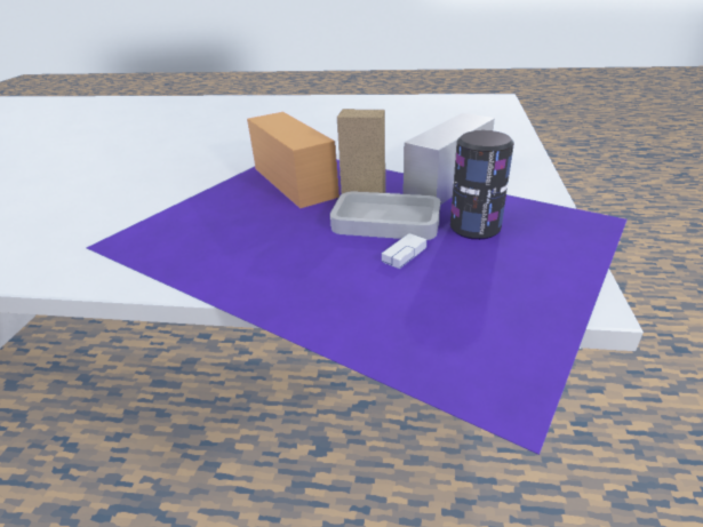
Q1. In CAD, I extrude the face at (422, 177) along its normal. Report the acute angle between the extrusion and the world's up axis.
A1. 90 deg

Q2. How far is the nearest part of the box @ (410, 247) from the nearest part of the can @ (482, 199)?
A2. 50 mm

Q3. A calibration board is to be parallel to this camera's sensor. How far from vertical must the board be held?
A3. 33 deg

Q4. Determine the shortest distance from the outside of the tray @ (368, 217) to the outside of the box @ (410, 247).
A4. 7 mm

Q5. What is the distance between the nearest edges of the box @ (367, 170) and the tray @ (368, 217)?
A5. 7 mm

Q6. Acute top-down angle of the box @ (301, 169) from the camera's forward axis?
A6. 28 deg

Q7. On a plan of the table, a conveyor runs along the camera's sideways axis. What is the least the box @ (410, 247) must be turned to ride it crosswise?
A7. 41 deg

